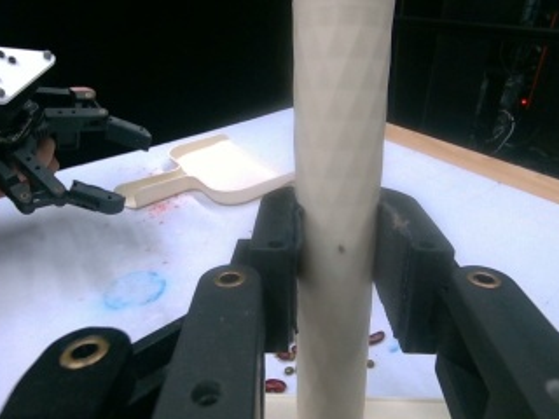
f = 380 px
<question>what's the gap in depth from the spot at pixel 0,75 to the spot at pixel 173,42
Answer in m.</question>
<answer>0.892</answer>
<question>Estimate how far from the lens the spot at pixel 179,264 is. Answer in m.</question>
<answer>0.343</answer>
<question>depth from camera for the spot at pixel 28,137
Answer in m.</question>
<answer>0.319</answer>
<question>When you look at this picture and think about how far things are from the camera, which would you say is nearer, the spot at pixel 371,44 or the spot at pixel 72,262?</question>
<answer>spot at pixel 371,44</answer>
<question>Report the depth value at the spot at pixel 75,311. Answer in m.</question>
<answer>0.303</answer>
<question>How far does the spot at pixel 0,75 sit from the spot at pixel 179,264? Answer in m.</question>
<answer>0.191</answer>
